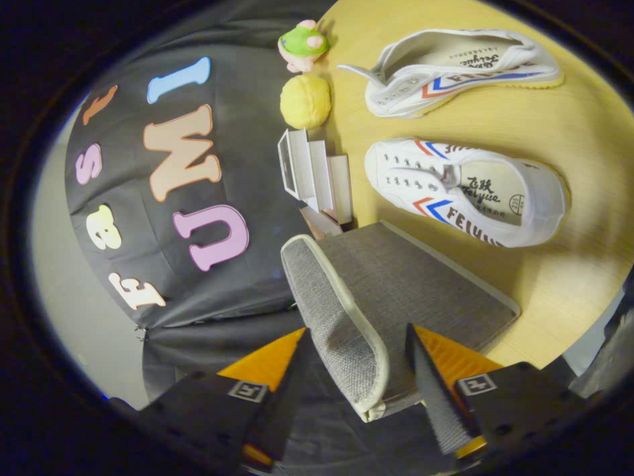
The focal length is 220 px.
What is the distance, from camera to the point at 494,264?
164mm

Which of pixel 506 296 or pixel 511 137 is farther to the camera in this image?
pixel 506 296

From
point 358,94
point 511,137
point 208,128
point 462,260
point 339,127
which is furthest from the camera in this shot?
point 208,128

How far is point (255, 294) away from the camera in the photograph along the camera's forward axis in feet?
3.59

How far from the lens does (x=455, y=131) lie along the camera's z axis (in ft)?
0.53

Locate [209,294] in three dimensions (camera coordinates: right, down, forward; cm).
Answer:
(-57.9, 32.4, 103.0)

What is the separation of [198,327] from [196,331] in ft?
0.10

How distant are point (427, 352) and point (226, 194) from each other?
95.2 centimetres

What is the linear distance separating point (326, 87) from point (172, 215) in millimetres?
839

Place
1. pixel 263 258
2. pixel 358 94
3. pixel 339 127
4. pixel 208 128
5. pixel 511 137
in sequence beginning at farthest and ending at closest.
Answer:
pixel 263 258
pixel 208 128
pixel 339 127
pixel 358 94
pixel 511 137

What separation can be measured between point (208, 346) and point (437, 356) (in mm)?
1075

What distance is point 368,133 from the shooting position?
332 millimetres

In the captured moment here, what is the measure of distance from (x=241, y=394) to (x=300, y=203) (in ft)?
3.11

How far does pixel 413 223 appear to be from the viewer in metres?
0.29

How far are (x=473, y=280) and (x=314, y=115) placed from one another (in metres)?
0.47

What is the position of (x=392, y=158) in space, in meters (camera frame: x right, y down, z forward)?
(0.075, -0.098, 0.207)

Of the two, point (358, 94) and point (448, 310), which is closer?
point (448, 310)

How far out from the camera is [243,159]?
82.7 centimetres

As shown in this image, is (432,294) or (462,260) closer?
(432,294)

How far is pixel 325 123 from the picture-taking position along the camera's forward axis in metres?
0.50

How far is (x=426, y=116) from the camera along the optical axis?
0.19 meters

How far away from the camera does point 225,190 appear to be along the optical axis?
86.8cm

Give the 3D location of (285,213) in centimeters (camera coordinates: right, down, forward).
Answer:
(-14.5, -12.8, 98.3)
